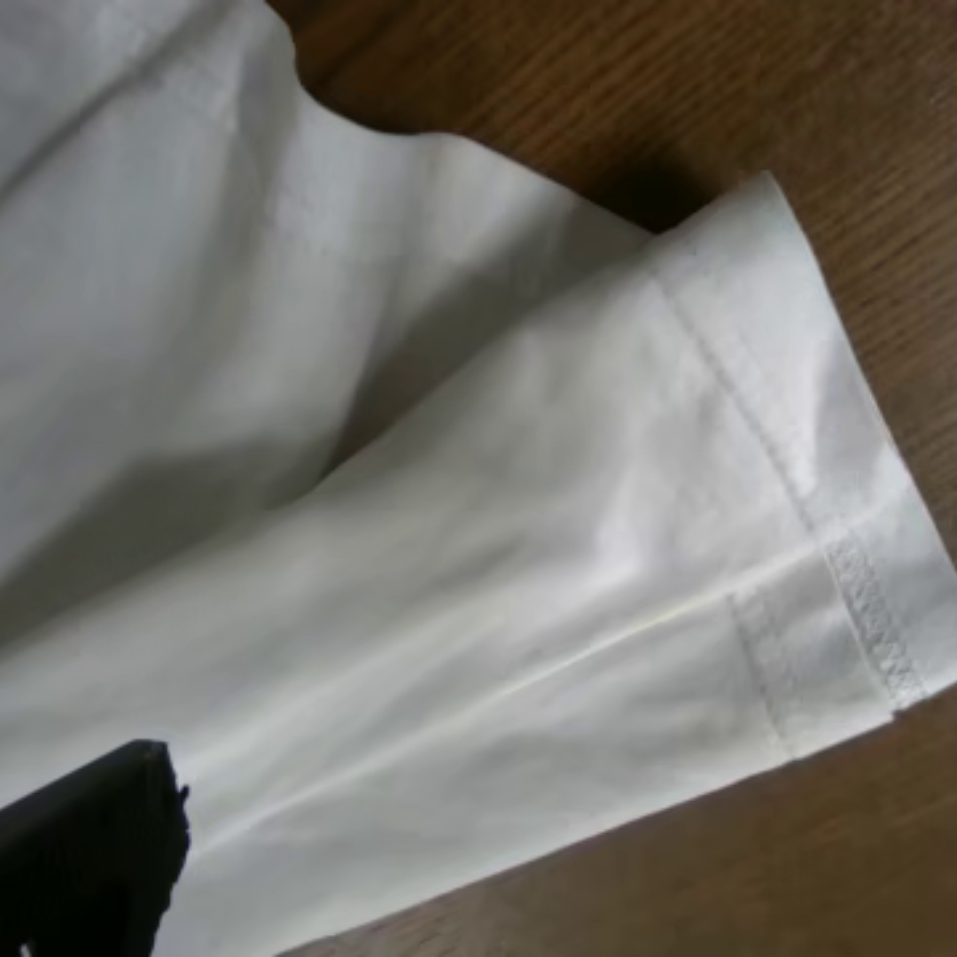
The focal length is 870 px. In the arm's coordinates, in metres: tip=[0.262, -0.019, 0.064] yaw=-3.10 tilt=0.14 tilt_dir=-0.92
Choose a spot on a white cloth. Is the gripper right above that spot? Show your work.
White cloth: pixel (131, 293)
Spot straight below the gripper: (613, 545)
Offset right in the picture: about -0.090 m
Offset up in the picture: about 0.046 m
Picture right, in the arm's axes = (cos(yaw), sin(yaw)) = (cos(-3.10), sin(-3.10)) = (-0.999, -0.042)
Picture up, in the arm's axes = (-sin(yaw), cos(yaw)) = (0.042, -0.999)
Move = offset right * picture right + offset up * picture up = -0.090 * (-0.999, -0.042) + 0.046 * (0.042, -0.999) = (0.092, -0.042) m
Target = tip + move = (0.262, -0.019) + (0.092, -0.042) = (0.354, -0.061) m
Distance to move = sqrt(0.092^2 + (-0.042)^2) = 0.101 m
Lined up (within 0.02 m)? 0.101 >= 0.02, so no
